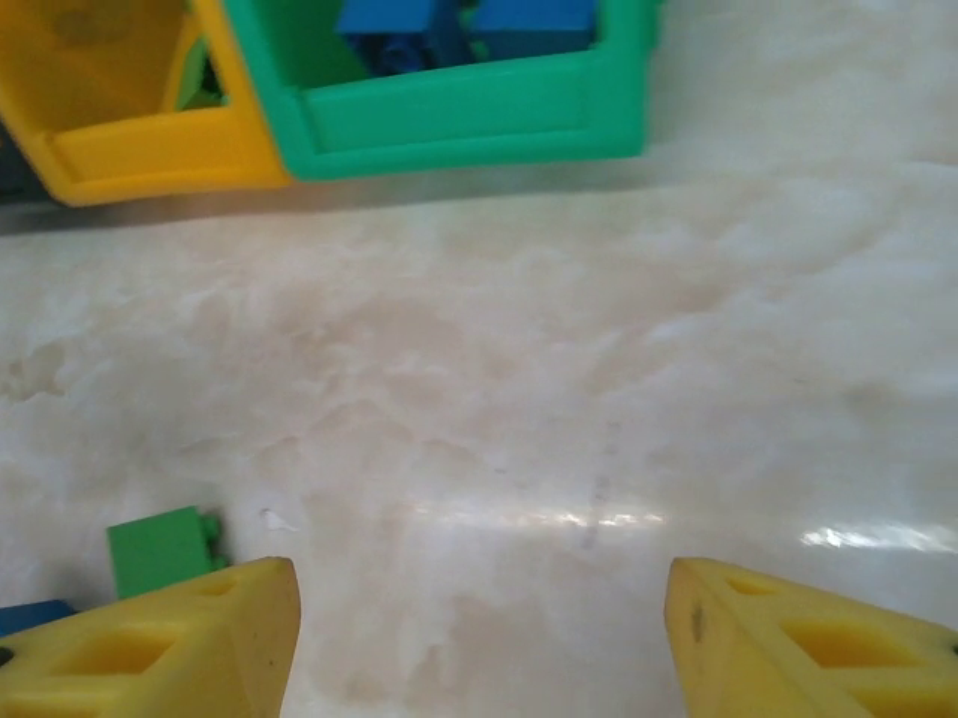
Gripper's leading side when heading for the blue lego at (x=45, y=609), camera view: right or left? Left.
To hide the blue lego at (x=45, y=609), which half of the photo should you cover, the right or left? Left.
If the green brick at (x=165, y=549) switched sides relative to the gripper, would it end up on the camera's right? Yes.
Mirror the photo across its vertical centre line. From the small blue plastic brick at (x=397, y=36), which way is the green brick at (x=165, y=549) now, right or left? Right.
